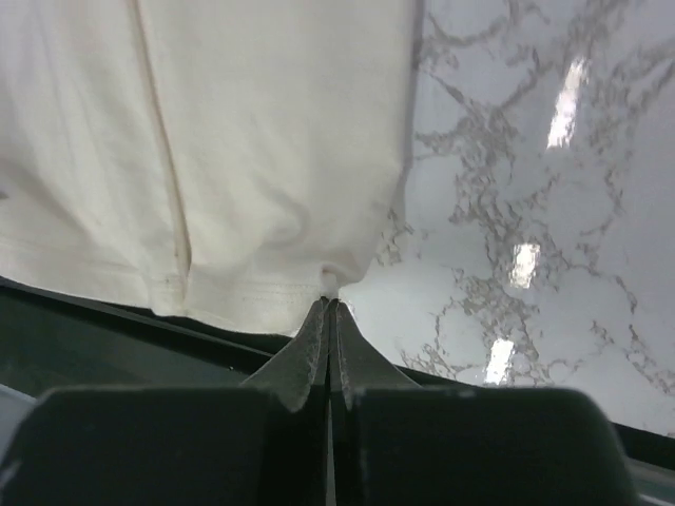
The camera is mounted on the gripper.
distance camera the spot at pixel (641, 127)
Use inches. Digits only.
4.9
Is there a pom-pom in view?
no
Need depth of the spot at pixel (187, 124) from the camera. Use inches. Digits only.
7.0
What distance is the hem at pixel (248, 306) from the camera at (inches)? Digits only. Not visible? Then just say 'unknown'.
8.3
